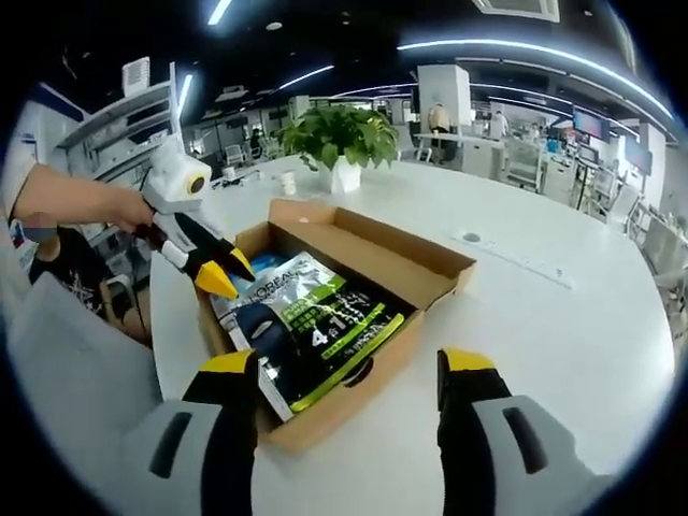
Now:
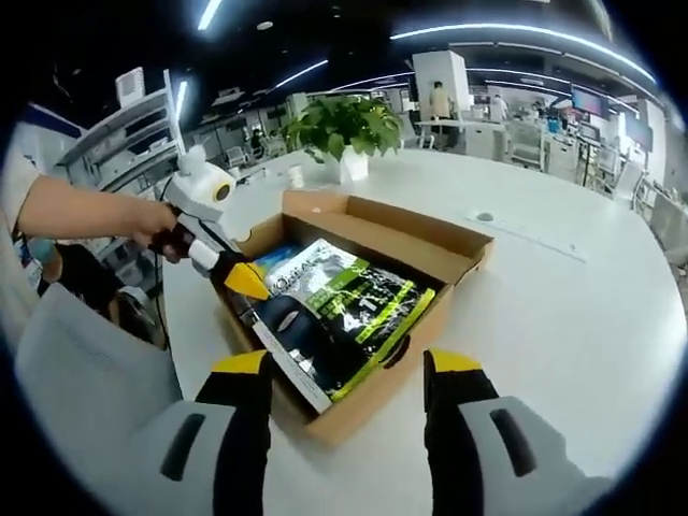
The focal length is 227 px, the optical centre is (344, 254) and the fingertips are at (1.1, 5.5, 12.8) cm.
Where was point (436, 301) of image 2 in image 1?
[405, 326]
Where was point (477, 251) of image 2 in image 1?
[458, 273]
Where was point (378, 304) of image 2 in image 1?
[348, 324]
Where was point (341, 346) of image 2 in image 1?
[307, 360]
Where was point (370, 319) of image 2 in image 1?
[337, 337]
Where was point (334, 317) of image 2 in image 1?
[304, 331]
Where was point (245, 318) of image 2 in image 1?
[224, 323]
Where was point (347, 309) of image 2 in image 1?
[318, 324]
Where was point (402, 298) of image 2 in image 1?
[371, 320]
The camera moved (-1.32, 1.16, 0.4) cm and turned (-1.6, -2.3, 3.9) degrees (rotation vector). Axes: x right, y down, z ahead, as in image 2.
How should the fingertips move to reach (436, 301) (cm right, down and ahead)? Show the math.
Same point in image 1: (405, 326)
Lens distortion: too large to triangulate
Depth by eye: about 15.7 cm
Right of the camera: about 6.9 cm
Down from the camera: about 3.5 cm
From the fingertips = (right, down, depth) - fingertips = (6.9, 3.5, 15.7) - (1.1, 5.5, 12.8) = (5.8, -2.0, 2.9) cm
Between the fingers? no
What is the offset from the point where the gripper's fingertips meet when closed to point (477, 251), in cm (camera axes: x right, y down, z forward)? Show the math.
Same point in image 1: (458, 273)
Lens distortion: too large to triangulate
Depth by eye: about 28.3 cm
Right of the camera: about 18.9 cm
Down from the camera: about -0.5 cm
From the fingertips = (right, down, depth) - fingertips = (18.9, -0.5, 28.3) - (1.1, 5.5, 12.8) = (17.8, -6.0, 15.5) cm
Between the fingers? no
